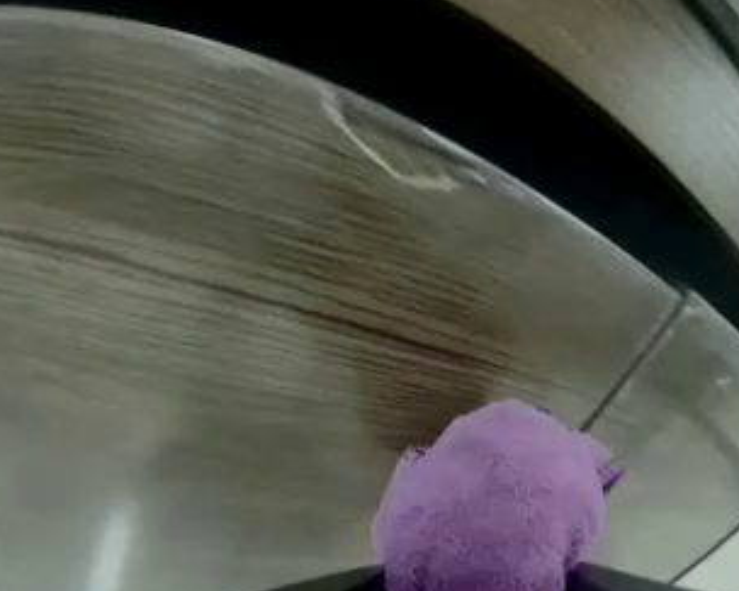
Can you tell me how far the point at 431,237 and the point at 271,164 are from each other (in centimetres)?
4.8

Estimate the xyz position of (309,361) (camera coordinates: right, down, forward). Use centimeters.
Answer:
(-2.0, 2.1, 12.2)

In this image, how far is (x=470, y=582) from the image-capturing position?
0.057 metres

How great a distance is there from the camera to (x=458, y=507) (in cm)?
6.8

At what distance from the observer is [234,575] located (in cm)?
16.7

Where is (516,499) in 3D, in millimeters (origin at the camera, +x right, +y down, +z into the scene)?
(29, 42, 63)

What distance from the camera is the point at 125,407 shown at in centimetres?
12.3

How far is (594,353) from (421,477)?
0.313 feet

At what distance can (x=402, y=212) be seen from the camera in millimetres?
107

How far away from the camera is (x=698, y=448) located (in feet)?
0.534

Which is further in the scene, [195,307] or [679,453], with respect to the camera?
[679,453]

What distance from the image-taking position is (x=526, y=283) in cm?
11.6

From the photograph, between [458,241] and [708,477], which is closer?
[458,241]

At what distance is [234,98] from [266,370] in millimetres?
79

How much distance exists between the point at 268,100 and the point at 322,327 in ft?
0.212

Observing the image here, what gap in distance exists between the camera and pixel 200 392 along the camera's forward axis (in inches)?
4.85

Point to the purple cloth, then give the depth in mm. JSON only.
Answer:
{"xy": [492, 524], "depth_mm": 62}

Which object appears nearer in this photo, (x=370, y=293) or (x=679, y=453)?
(x=370, y=293)
